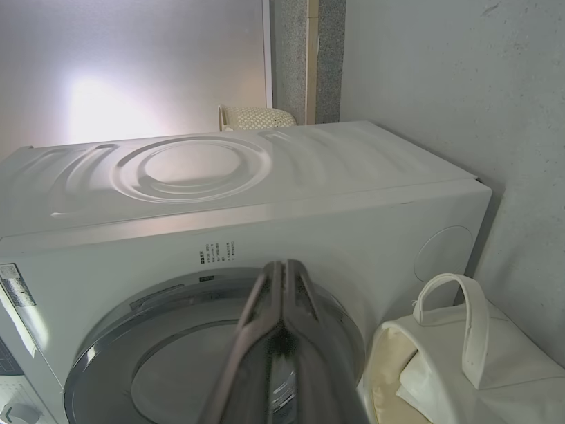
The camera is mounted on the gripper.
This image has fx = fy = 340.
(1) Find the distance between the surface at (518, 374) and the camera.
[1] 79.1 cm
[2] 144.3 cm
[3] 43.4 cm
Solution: 3
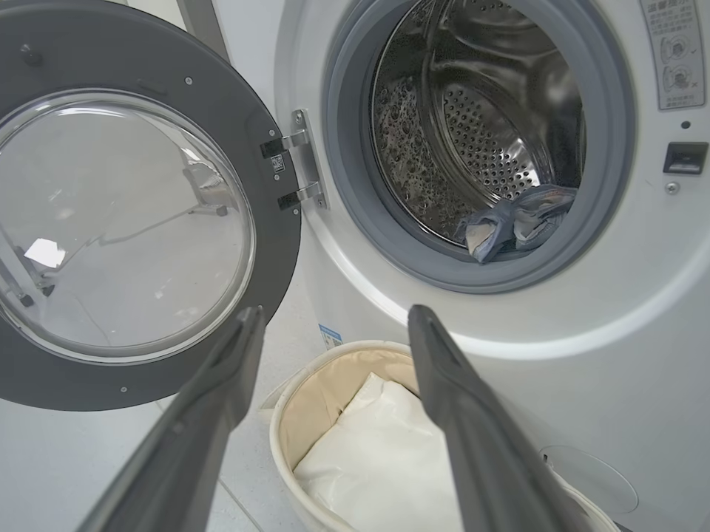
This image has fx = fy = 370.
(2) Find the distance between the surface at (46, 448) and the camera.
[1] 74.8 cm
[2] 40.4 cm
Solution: 1
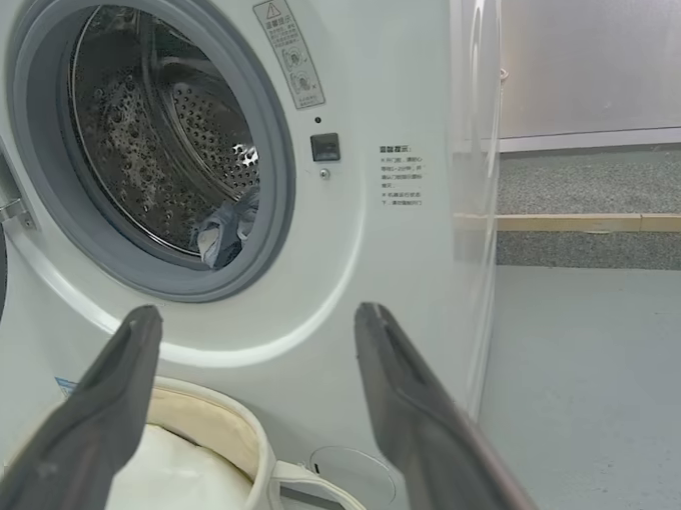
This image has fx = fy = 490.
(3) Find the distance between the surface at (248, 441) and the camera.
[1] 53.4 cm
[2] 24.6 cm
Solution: 1
